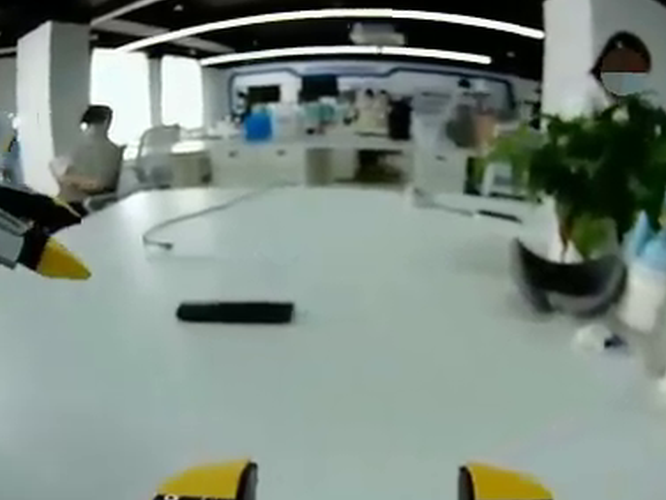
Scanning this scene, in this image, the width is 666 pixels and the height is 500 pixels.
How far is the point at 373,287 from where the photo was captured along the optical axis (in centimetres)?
51.7

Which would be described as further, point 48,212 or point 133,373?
point 133,373

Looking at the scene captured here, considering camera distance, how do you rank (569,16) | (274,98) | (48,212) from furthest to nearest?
(274,98)
(569,16)
(48,212)

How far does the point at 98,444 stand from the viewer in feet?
0.799

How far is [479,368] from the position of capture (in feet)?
1.128

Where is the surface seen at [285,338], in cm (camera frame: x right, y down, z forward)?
(-5.3, 9.7, 40.2)

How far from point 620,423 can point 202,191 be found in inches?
47.28

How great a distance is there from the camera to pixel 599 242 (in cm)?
42.0

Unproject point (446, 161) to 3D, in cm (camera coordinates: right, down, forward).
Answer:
(78.1, -63.1, 248.8)

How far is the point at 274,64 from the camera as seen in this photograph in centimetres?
489.6

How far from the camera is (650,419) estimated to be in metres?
0.237

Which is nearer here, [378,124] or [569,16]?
[569,16]

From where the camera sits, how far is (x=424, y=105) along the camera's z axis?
10.860ft

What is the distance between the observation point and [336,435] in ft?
0.891

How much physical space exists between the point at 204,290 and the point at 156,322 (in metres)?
0.094

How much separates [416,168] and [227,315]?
7.654 feet

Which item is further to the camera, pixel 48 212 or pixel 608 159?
pixel 608 159

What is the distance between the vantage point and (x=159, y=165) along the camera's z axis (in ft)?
8.303

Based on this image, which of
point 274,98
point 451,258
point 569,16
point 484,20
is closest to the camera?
point 451,258

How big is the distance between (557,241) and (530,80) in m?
4.712

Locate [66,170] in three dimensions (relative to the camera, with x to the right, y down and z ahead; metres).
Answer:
(-1.683, -0.546, 1.891)

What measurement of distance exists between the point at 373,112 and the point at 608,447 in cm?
400.5

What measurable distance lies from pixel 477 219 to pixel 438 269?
1.083 ft
